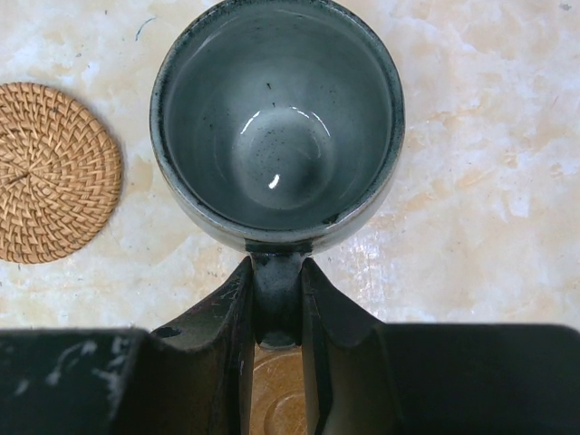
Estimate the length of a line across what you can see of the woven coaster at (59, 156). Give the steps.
Physical size ≈ 9.1 cm
Edges: (60, 91), (60, 257)
Apparent size = 257 - 91 = 166 px
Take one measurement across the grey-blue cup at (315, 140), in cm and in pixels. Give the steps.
Physical size ≈ 7.9 cm
Edges: (188, 213), (401, 91)
Apparent size = sqrt((401 - 188)^2 + (213 - 91)^2) = 245 px
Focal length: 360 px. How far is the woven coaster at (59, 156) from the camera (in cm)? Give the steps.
Depth = focal length * physical size / apparent size = 360 * 9.1 / 166 = 19.7 cm
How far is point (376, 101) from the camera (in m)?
0.123
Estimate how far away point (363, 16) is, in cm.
20.5
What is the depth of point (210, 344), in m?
0.066
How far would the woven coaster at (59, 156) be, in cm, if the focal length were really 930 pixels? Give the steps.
Depth = focal length * physical size / apparent size = 930 * 9.1 / 166 = 51.0 cm
